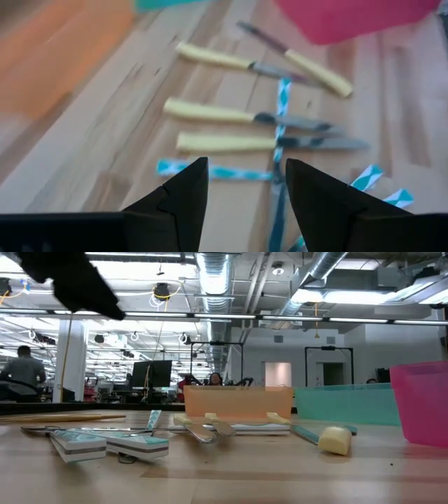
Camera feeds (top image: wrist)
How much should the claw move across and up or down to aim at the blue handle at pixel (218, 171)?
(1) left 1.9 centimeters, down 6.8 centimeters
(2) left 1.9 centimeters, up 6.8 centimeters
Answer: (1) left 1.9 centimeters, down 6.8 centimeters
Distance from the jaw tips to the blue handle at pixel (218, 171) along the approach axis?
(1) 11.0 centimeters
(2) 7.0 centimeters
Answer: (1) 11.0 centimeters
